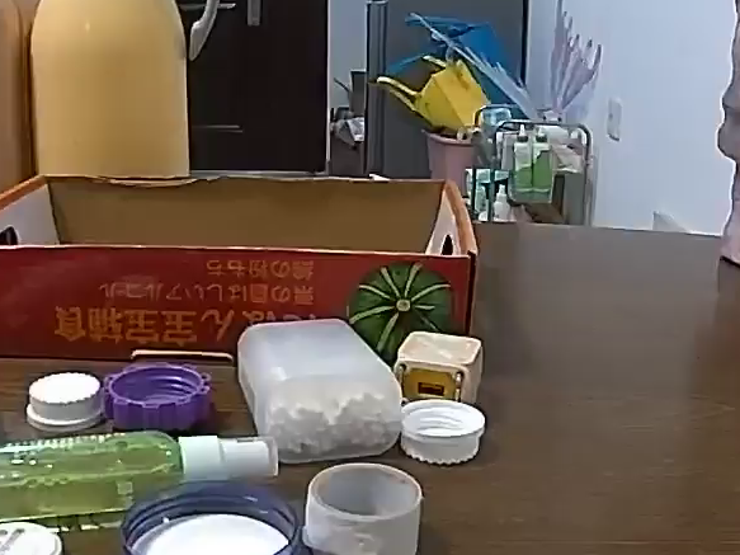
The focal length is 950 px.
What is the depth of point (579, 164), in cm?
221.1
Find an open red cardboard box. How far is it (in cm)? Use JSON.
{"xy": [199, 291], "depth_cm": 52.5}
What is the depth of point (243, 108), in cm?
481.8
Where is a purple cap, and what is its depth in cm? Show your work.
Position in the image: (154, 396)
Endpoints: (105, 398), (212, 398)
Span in the image = 212 - 105 = 107 px
Physical span ≈ 5.2 cm
Distance = focal length · physical span / span in the image = 950 · 5.2 / 107 = 46.2 cm
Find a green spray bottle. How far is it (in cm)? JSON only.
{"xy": [99, 471], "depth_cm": 37.9}
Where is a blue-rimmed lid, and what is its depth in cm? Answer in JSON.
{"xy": [212, 546], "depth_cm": 36.0}
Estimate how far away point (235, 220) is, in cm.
73.7
